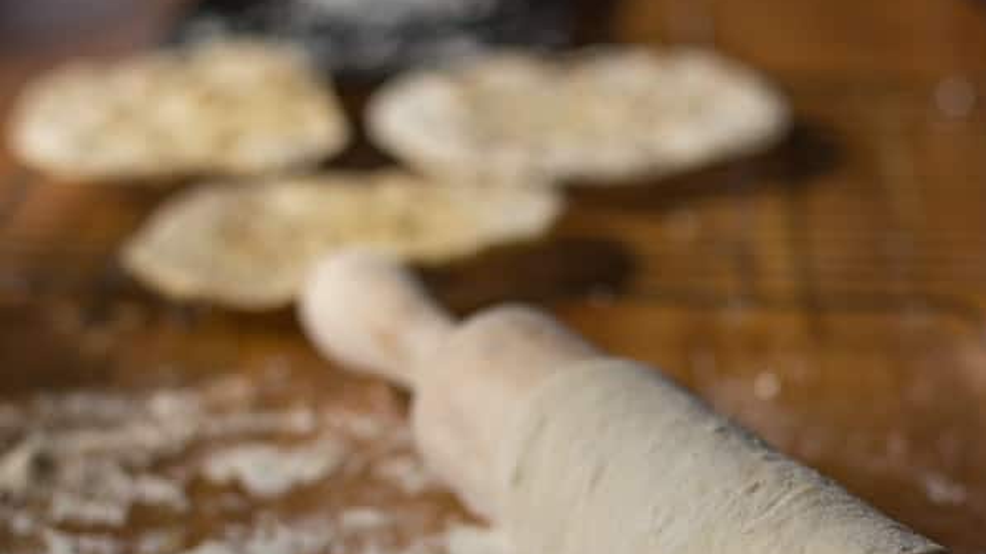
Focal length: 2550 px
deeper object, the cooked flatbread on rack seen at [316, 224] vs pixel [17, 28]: pixel [17, 28]
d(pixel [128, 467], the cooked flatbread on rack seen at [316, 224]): 20.5 centimetres
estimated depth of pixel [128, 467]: 93.5 centimetres
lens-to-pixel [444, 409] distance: 87.7 centimetres
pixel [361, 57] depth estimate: 132.4 centimetres
